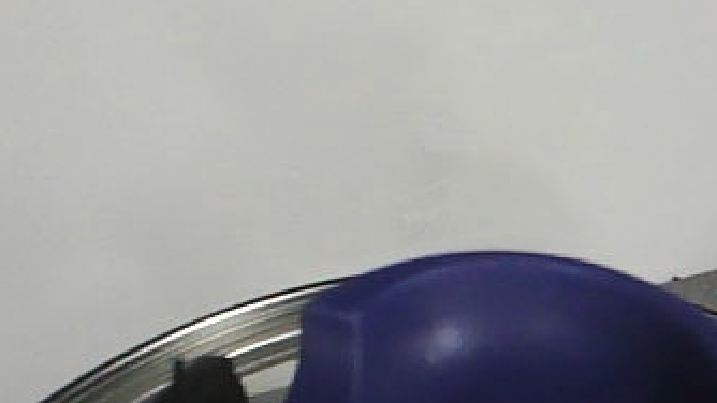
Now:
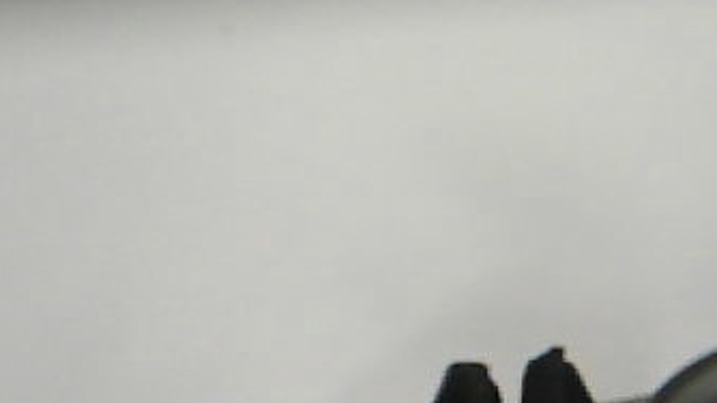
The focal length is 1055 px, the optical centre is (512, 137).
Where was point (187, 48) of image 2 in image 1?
out of view
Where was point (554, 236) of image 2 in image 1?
[127, 196]
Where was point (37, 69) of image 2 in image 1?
out of view
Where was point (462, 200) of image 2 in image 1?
out of view
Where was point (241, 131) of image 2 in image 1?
out of view
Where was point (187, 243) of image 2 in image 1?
out of view
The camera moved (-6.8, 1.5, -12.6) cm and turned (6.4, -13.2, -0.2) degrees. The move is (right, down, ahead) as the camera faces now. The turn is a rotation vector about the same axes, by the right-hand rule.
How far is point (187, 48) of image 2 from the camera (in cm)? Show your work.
Match in image 1: out of view, so can't triangulate
Depth ≈ 43.8 cm
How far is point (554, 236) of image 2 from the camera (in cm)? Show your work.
Match in image 1: (127, 196)
Lens distortion: small
Without the rotation = (127, 196) rotated by (-6.4, 13.2, 0.2) degrees = (382, 309)
Shift in x = 382 - 554 = -172 px
Pixels from centre = 382 - 512 = -130 px
Depth = (focal length × move right - pixels from centre × move ahead) / shift = (1055 × (-6.8) - (-130) × (-12.6)) / (-172) = (-7174 - 1638) / (-172) = -8812 / (-172) = 51.2 cm
